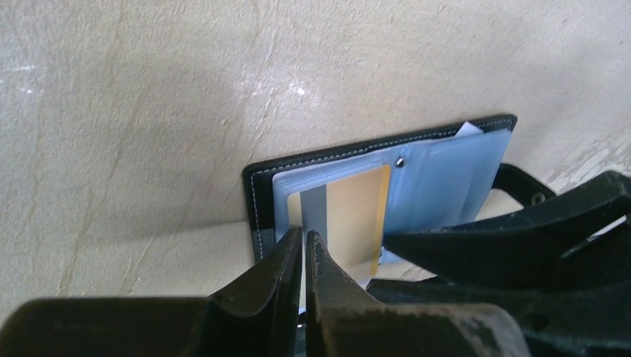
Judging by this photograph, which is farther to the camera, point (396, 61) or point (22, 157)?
point (396, 61)

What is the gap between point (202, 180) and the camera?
0.424 feet

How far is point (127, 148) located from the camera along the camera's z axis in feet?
0.36

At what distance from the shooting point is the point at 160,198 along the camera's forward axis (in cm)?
12.6

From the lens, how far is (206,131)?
0.12 meters

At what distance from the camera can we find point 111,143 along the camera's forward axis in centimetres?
10.7

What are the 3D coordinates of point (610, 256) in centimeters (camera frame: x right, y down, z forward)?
(12.9, 3.4, 13.7)

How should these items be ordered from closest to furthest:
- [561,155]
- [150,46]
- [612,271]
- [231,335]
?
[231,335] < [150,46] < [612,271] < [561,155]

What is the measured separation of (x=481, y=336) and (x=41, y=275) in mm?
154

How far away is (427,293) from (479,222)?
0.170ft

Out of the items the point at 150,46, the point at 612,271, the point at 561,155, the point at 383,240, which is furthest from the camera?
the point at 561,155

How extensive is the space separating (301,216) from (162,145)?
0.07 metres

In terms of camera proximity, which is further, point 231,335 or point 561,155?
point 561,155

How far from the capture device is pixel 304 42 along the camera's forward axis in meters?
0.12

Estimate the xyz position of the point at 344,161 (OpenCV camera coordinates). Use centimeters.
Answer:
(1.3, -0.8, 15.1)

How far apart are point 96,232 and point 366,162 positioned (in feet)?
0.38

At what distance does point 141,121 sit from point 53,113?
0.075 ft

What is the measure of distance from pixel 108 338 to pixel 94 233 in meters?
0.11

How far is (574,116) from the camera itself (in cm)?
22.4

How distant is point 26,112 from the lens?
9.3cm

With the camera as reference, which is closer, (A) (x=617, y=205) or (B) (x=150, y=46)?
(B) (x=150, y=46)

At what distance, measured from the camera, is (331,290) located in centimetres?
8.0

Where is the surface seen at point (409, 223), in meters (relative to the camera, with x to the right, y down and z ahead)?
(0.058, 0.028, 0.197)
